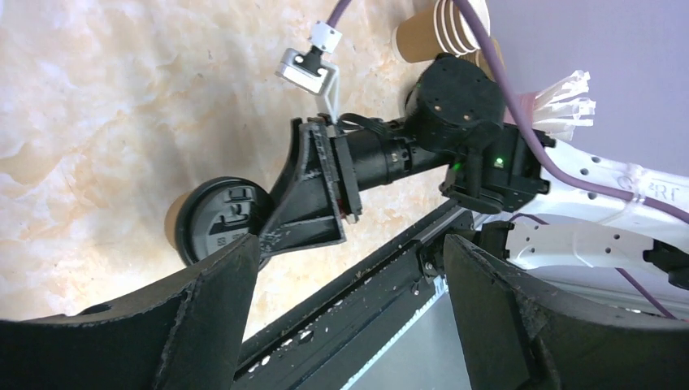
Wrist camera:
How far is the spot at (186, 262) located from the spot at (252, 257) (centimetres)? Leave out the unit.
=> 15.9
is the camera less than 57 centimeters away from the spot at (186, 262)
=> yes
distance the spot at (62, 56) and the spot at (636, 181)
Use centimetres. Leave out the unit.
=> 50.4
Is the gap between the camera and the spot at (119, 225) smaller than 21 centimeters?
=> no
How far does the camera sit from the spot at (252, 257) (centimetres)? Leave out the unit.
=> 13.8
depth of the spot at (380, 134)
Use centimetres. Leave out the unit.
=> 31.2
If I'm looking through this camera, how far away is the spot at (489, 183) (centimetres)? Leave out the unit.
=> 31.2
